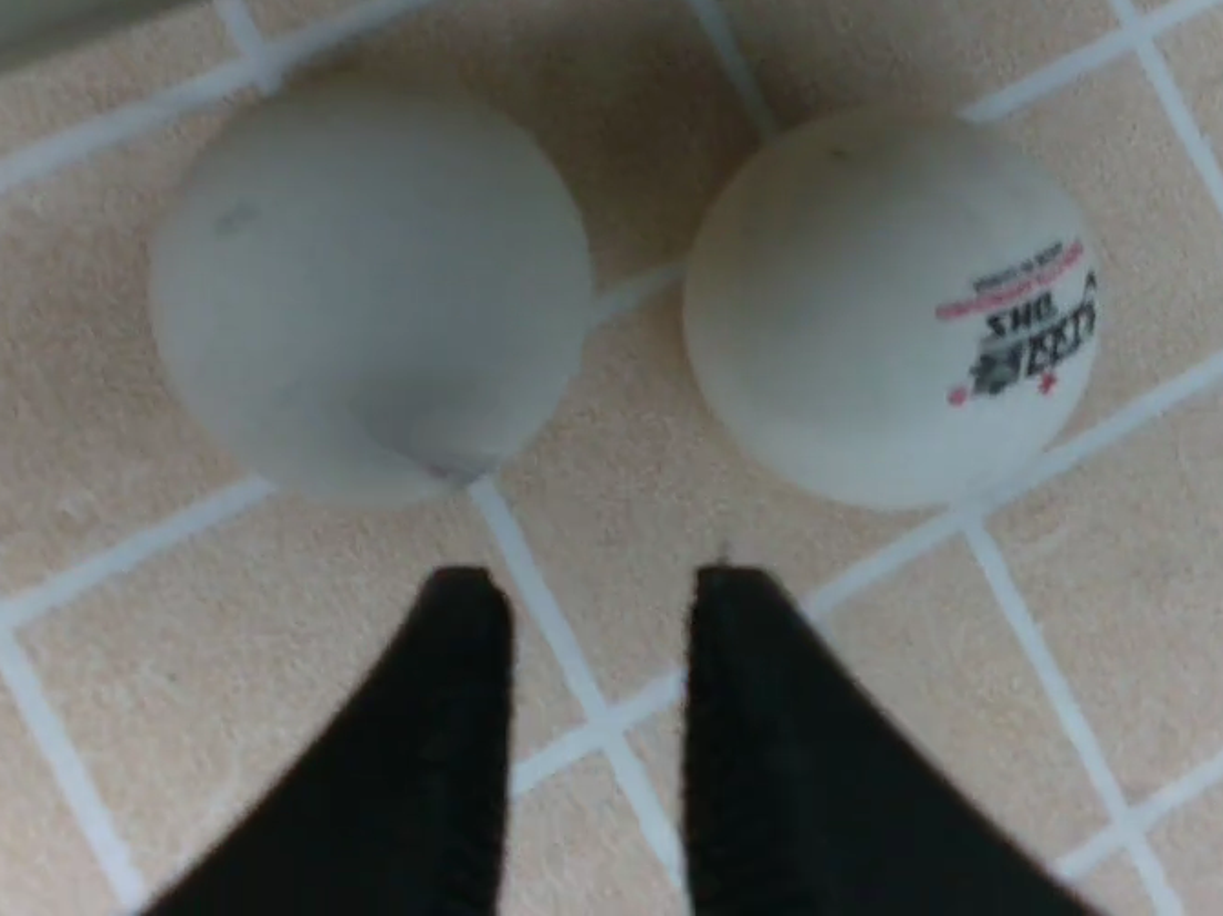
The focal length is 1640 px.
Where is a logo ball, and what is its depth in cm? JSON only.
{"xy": [886, 307], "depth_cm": 14.5}
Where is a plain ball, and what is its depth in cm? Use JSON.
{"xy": [373, 296], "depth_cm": 13.5}
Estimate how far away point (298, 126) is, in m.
0.139
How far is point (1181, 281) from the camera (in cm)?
19.6
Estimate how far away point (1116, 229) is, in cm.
19.5
